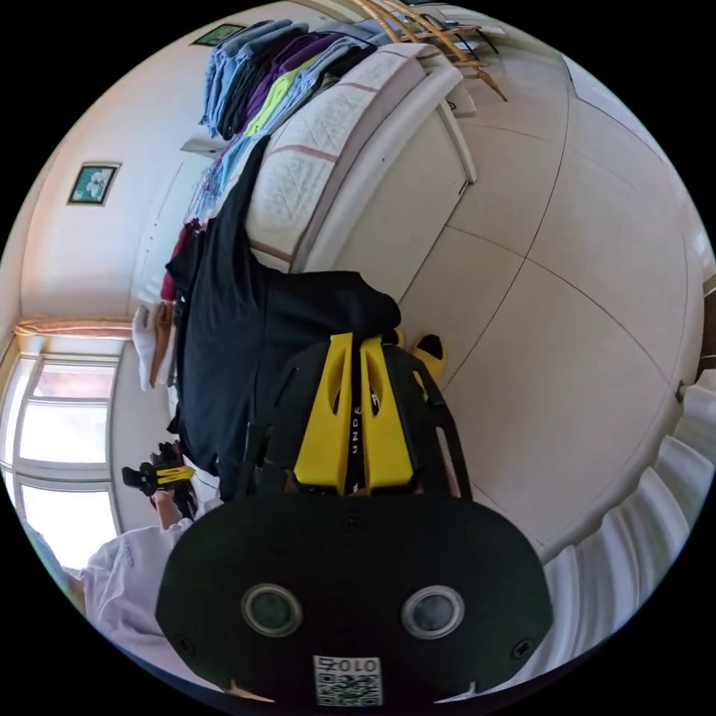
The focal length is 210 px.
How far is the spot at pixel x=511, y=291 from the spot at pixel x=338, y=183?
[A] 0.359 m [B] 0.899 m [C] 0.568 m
[C] 0.568 m
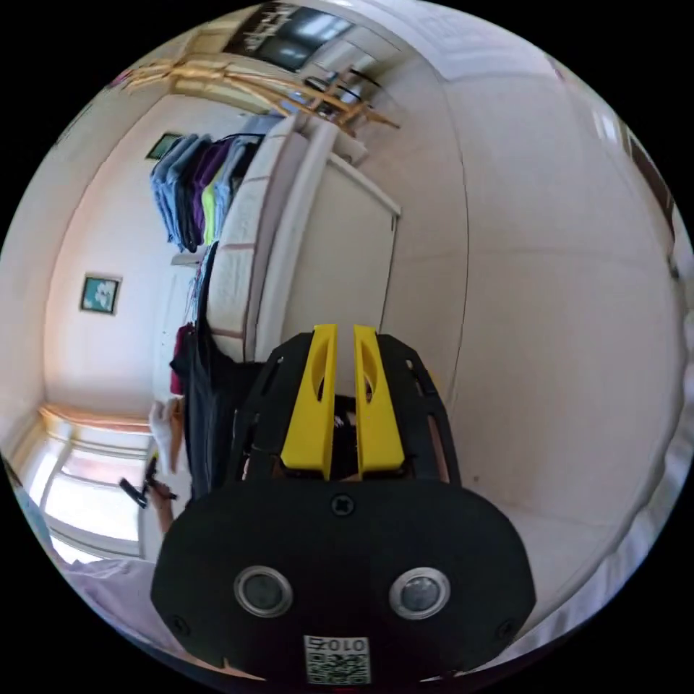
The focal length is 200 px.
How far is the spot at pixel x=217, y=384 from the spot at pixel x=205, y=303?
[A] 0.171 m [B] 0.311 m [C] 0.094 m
[A] 0.171 m
